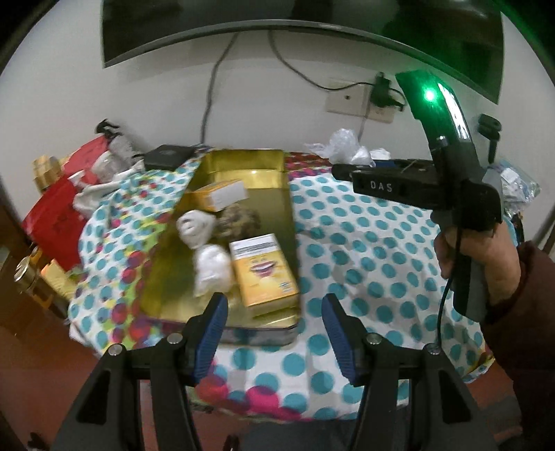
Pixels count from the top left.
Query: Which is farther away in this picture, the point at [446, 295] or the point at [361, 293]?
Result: The point at [361, 293].
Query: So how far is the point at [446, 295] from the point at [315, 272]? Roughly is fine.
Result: 17 centimetres.
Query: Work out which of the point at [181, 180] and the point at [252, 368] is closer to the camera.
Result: The point at [252, 368].
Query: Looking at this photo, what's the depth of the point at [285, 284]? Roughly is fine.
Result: 21 centimetres.
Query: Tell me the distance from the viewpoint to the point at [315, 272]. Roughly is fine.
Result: 27 centimetres.
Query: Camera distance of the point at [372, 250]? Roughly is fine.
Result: 29 centimetres.
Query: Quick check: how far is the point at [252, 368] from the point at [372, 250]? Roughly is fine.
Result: 23 centimetres.
